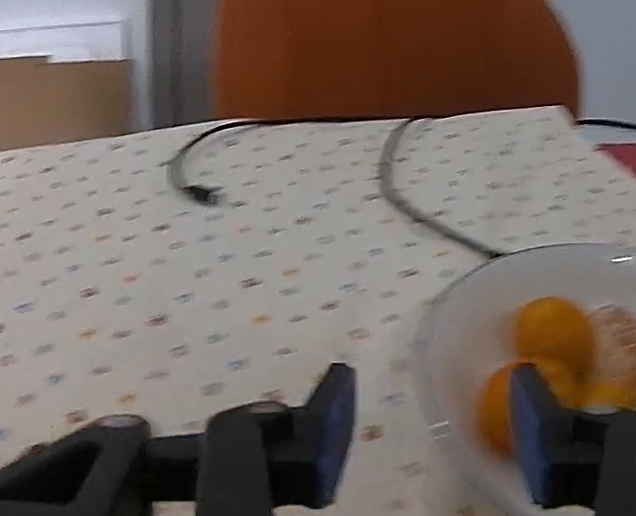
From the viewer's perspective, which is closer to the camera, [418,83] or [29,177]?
[29,177]

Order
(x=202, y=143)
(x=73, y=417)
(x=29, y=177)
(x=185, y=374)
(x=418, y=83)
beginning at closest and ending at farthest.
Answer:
(x=73, y=417) → (x=185, y=374) → (x=29, y=177) → (x=202, y=143) → (x=418, y=83)

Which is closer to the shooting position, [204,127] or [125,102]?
[204,127]

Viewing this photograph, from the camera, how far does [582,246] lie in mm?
340

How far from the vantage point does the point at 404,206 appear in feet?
1.439

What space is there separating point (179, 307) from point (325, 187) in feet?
0.515

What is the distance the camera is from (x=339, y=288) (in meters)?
0.366

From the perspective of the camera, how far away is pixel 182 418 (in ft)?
0.938

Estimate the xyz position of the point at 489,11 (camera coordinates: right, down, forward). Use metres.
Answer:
(0.194, -0.288, 0.732)

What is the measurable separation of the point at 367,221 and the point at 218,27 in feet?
0.841

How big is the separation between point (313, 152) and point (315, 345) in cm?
21.5

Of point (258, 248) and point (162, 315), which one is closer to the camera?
point (162, 315)

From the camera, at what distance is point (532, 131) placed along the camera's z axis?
560 millimetres

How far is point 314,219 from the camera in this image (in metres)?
0.427

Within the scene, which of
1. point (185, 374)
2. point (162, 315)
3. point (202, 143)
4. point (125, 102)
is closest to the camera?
point (185, 374)

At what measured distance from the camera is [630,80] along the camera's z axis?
1206 mm

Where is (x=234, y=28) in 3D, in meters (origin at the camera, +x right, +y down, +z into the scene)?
(-0.077, -0.198, 0.566)

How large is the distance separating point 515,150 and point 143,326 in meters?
0.341

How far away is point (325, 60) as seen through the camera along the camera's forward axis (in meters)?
0.640

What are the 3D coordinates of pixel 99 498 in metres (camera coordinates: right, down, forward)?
(-0.028, 0.030, 0.079)

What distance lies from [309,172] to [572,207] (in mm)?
190

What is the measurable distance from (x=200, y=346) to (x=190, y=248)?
8.4 cm

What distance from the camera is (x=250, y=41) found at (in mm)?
571
